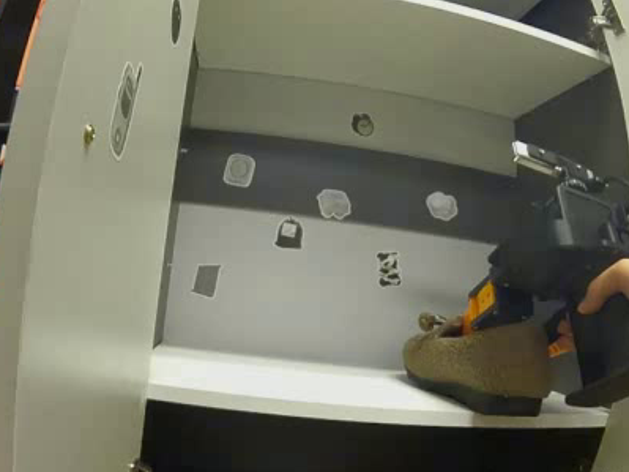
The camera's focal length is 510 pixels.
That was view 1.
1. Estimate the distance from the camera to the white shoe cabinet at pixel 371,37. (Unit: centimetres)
63.0 centimetres.
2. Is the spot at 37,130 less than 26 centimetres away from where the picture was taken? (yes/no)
Yes.
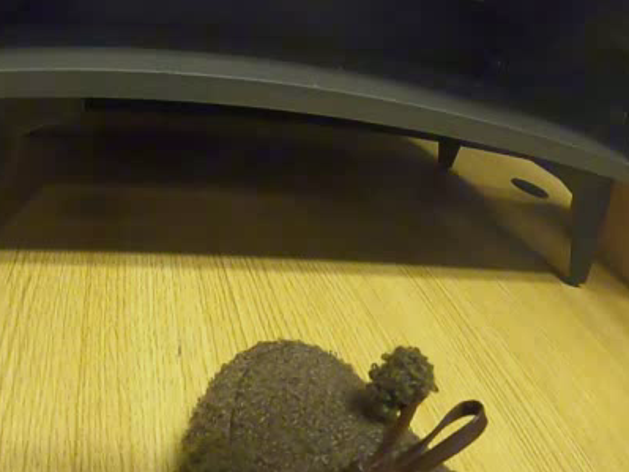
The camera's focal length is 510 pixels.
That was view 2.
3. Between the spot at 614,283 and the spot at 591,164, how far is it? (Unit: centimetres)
17.9 centimetres.
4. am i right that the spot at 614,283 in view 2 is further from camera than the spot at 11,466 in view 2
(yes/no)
Yes.
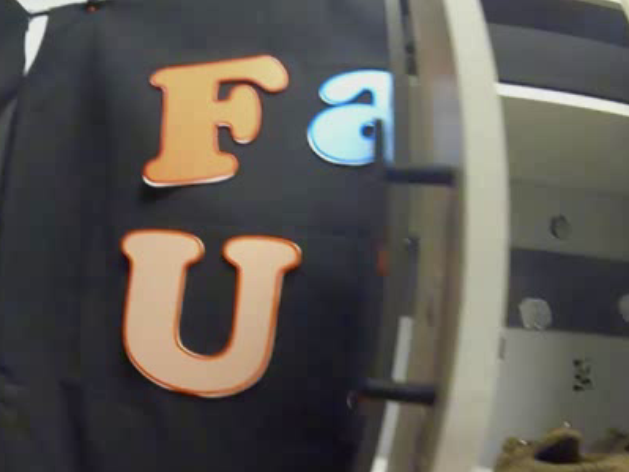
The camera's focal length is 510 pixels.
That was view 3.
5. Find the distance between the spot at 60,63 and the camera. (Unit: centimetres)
106.9 centimetres.
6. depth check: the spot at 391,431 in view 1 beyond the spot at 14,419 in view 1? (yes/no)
Yes.
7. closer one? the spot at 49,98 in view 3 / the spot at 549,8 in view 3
The spot at 549,8 in view 3.
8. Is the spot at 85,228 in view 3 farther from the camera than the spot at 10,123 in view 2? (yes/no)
Yes.
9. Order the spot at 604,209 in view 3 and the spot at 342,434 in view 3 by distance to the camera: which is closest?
The spot at 604,209 in view 3.
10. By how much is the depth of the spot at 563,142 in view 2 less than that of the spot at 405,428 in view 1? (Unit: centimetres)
35.4 centimetres.
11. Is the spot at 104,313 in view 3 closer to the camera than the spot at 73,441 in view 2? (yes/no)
No.
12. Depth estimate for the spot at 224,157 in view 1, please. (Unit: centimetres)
72.3 centimetres.
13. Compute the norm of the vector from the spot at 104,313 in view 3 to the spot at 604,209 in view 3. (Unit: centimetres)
96.0 centimetres.
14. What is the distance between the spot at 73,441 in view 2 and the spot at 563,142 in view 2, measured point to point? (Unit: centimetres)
37.8 centimetres.
